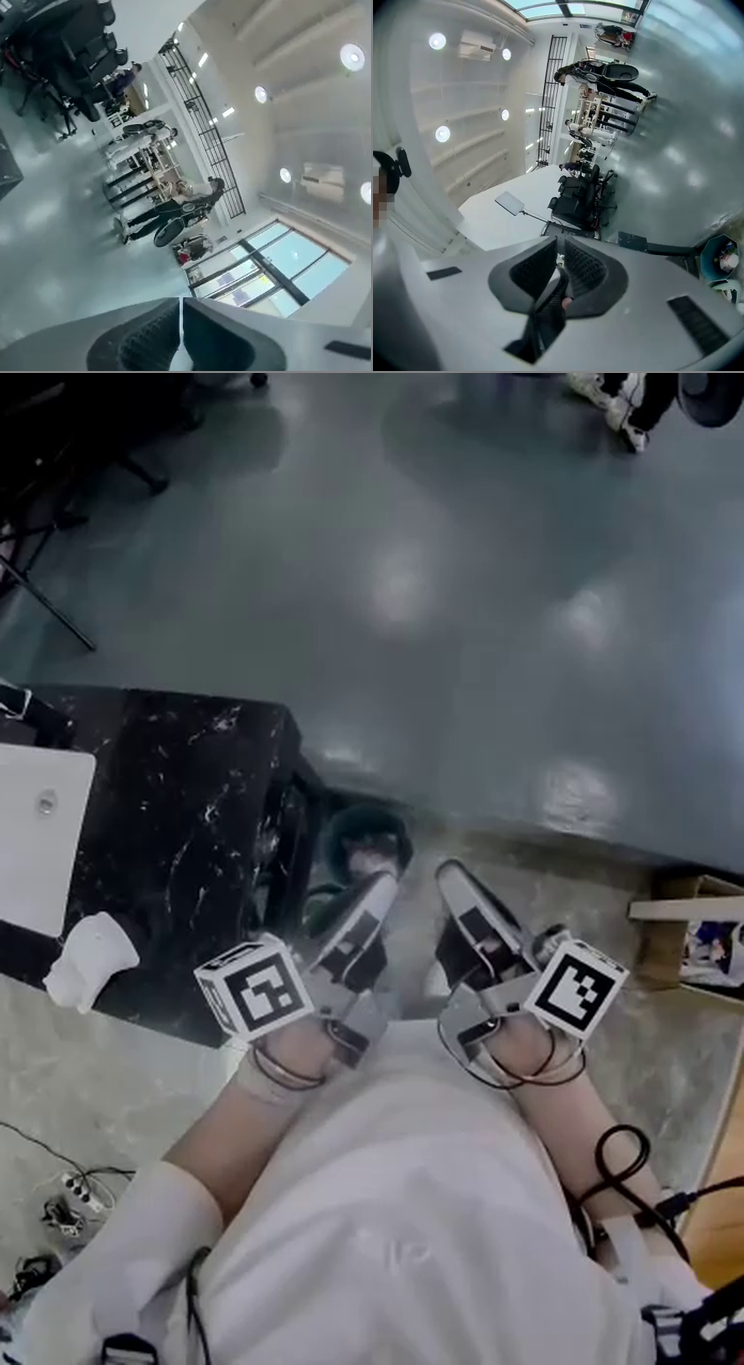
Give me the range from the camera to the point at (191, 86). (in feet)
approx. 20.9 feet
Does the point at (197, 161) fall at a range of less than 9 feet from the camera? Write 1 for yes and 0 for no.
0
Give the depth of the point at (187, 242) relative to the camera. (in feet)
approx. 19.2 feet
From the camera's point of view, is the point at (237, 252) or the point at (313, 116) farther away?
the point at (237, 252)
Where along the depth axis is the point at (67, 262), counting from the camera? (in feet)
approx. 2.7 feet
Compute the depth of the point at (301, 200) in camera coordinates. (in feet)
approx. 19.9 feet
